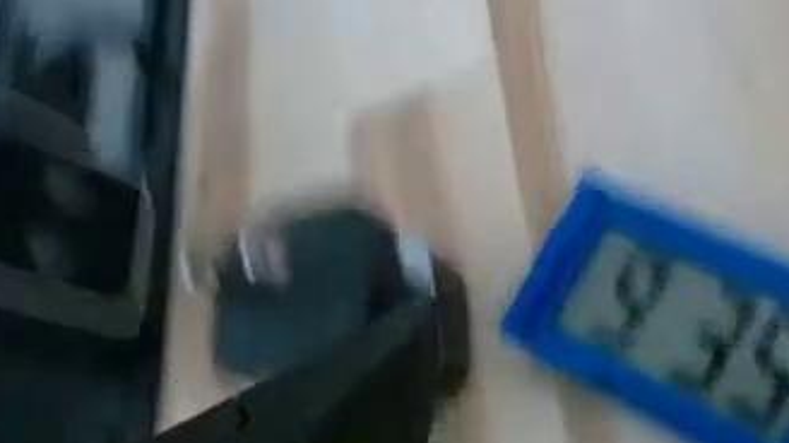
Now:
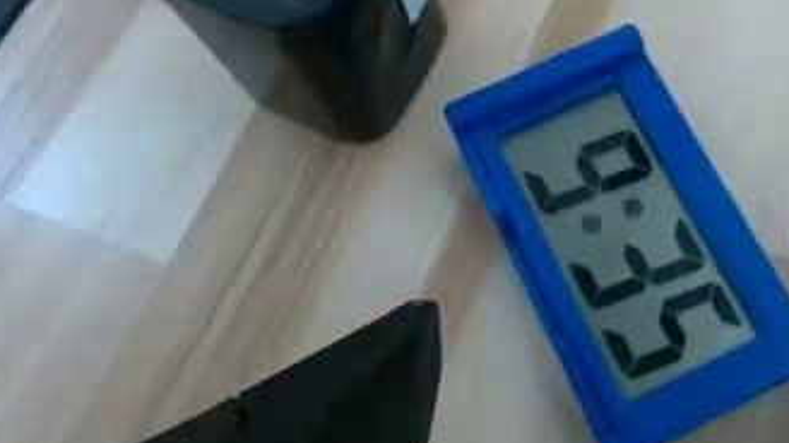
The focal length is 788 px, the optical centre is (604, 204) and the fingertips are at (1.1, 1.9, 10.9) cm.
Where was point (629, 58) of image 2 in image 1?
[601, 205]
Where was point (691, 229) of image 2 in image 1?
[731, 283]
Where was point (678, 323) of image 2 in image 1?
[773, 362]
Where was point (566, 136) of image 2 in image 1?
[597, 285]
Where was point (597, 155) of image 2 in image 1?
[630, 281]
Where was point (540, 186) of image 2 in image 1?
[604, 333]
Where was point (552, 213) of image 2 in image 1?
[628, 345]
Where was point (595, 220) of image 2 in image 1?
[661, 329]
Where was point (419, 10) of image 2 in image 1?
[432, 279]
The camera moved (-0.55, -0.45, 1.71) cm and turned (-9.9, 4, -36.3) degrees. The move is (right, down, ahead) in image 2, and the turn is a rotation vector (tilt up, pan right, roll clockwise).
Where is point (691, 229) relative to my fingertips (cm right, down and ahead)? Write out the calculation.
Same point in image 1: (731, 283)
Lens distortion: small
Without the rotation = (731, 283) rotated by (9.9, -4, 36.3) degrees = (649, 197)
Disparity in x = 649 - 691 = -42 px
Pixels from centre = 649 - 604 = 45 px
Depth = (focal length * move right - pixels from centre * move ahead) / disparity = (788 * (-0.55) - 45 * 1.71) / (-42) = (-433.4 - 76.95) / (-42) = -510.35 / (-42) = 12.2 cm
Right of the camera = (x - centre x) * depth / focal length = (691 - 604) * 12.2 / 788 = 1.3 cm
Down from the camera = (y - centre y) * depth / focal length = (229 - 204) * 12.2 / 788 = 0.4 cm
Offset = (right, down, depth) - fingertips = (1.3, 0.4, 12.2) - (1.1, 1.9, 10.9) = (0.2, -1.5, 1.3) cm
Would closing now pinch that exact spot? no
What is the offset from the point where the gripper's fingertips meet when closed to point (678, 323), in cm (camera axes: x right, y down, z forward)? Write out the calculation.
Same point in image 1: (773, 362)
Lens distortion: small
Without the rotation = (773, 362) rotated by (9.9, -4, 36.3) degrees = (635, 282)
Disparity in x = 635 - 678 = -43 px
Pixels from centre = 635 - 604 = 31 px
Depth = (focal length * move right - pixels from centre * move ahead) / disparity = (788 * (-0.55) - 31 * 1.71) / (-43) = (-433.4 - 53.01) / (-43) = -486.41 / (-43) = 11.3 cm
Right of the camera = (x - centre x) * depth / focal length = (678 - 604) * 11.3 / 788 = 1.1 cm
Down from the camera = (y - centre y) * depth / focal length = (323 - 204) * 11.3 / 788 = 1.7 cm
Offset = (right, down, depth) - fingertips = (1.1, 1.7, 11.3) - (1.1, 1.9, 10.9) = (0.0, -0.2, 0.4) cm
Would closing now pinch that exact spot? yes
